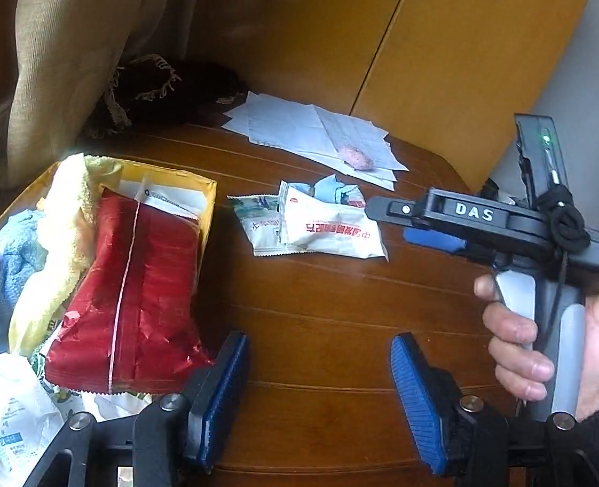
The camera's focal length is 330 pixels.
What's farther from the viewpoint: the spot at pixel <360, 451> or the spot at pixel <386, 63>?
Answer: spot at pixel <386, 63>
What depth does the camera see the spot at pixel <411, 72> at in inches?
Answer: 25.0
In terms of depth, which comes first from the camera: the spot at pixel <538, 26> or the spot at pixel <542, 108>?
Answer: spot at pixel <538, 26>
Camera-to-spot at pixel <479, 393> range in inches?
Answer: 10.4
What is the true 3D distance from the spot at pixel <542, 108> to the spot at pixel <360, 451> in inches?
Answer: 68.6
